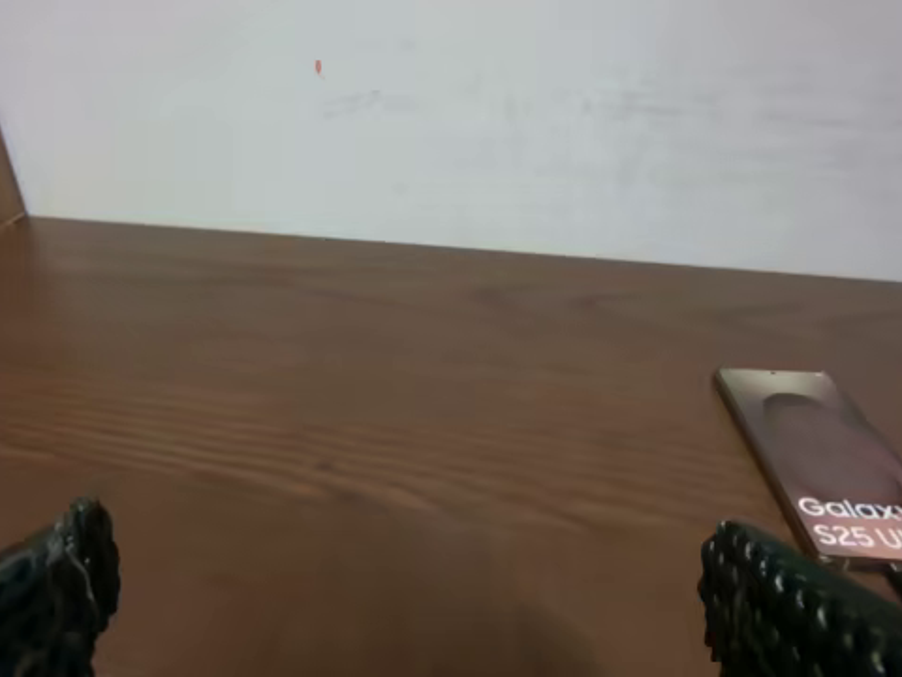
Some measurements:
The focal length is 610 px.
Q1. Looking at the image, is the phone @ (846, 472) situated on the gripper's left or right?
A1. right

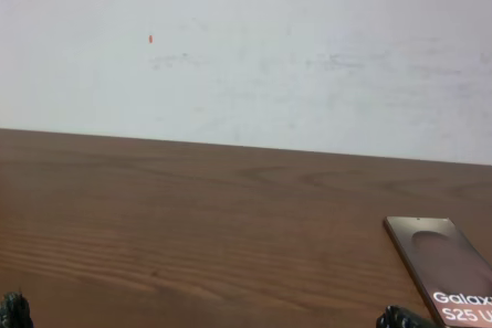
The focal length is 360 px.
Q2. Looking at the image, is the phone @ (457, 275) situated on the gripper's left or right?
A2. right

